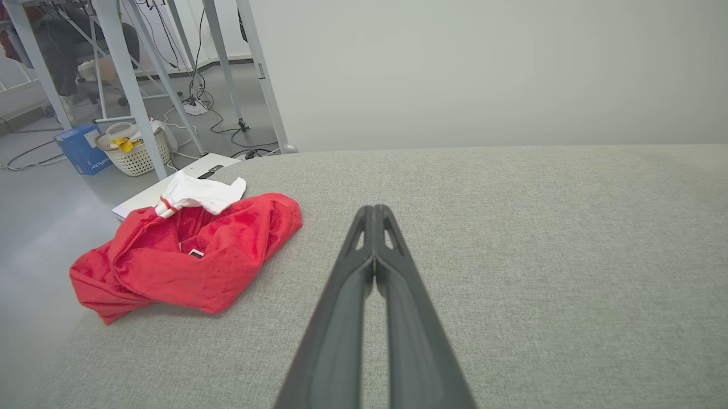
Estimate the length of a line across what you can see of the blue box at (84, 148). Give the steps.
Actual size: about 19.7 cm
Endpoints: (74, 127), (96, 172)
Size in pixels = sqrt((96 - 74)^2 + (172 - 127)^2) = 50 px
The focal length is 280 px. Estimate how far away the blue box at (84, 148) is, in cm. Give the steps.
Distance = focal length * actual size / size in pixels = 280 * 19.7 / 50 = 110.3 cm
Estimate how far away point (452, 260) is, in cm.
25.0
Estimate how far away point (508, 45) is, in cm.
50.0
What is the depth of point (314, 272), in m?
0.255
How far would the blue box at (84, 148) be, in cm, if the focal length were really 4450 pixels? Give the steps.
Distance = focal length * actual size / size in pixels = 4450 * 19.7 / 50 = 1753.3 cm
